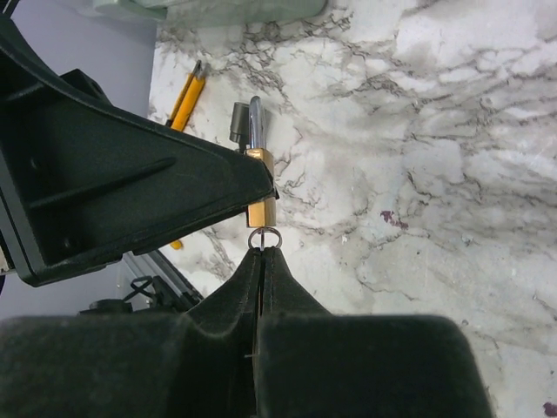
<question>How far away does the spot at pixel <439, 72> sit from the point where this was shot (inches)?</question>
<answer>9.3 in.</answer>
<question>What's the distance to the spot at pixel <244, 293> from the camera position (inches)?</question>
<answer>3.7 in.</answer>
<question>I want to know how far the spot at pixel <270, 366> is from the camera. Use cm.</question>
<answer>3.0 cm.</answer>
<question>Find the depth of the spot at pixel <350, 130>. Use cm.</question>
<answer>29.4 cm.</answer>
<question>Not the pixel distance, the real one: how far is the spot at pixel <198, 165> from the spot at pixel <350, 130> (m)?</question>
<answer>0.199 m.</answer>
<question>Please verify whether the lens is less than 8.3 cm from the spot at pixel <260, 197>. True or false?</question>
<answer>False.</answer>
